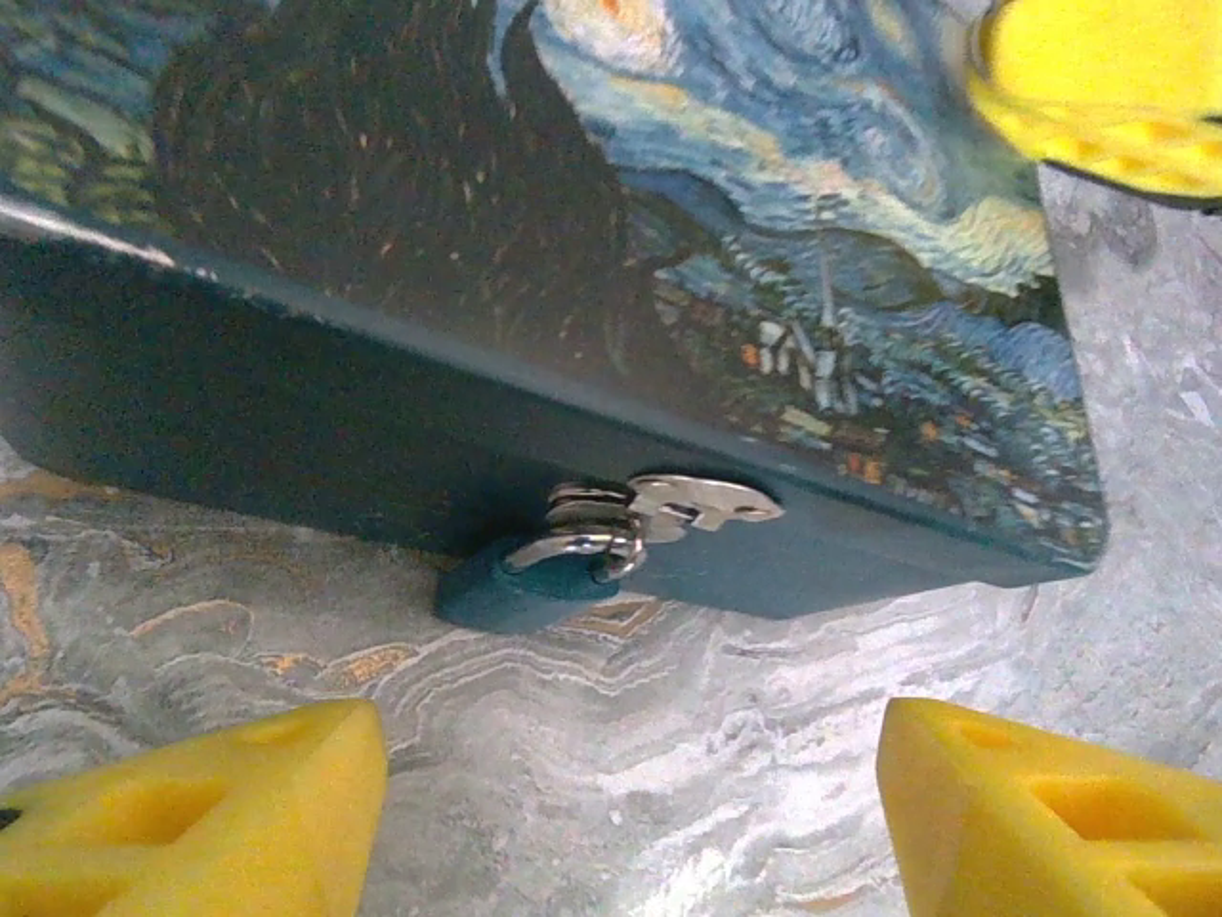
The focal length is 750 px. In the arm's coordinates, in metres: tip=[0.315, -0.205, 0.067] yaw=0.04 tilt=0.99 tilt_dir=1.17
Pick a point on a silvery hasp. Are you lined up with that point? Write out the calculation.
Silvery hasp: at (659, 509)
Going straight down, the gripper lands at: (471, 755)
Offset right in the image ≈ 0.001 m
Offset up in the image ≈ 0.030 m
Image right, in the arm's axes = (cos(yaw), sin(yaw)) = (cos(0.04), sin(0.04)) = (0.999, 0.040)
Image up, in the arm's axes = (-sin(yaw), cos(yaw)) = (-0.040, 0.999)
Move = offset right · image right + offset up · image up = 0.001 · (0.999, 0.040) + 0.030 · (-0.040, 0.999) = (0.000, 0.030) m
Target = tip + move = (0.315, -0.205) + (0.000, 0.030) = (0.315, -0.175) m
Length of the move = √(0.000² + 0.030²) = 0.030 m
Lined up (within 0.02 m)? 0.030 ≥ 0.02, so no
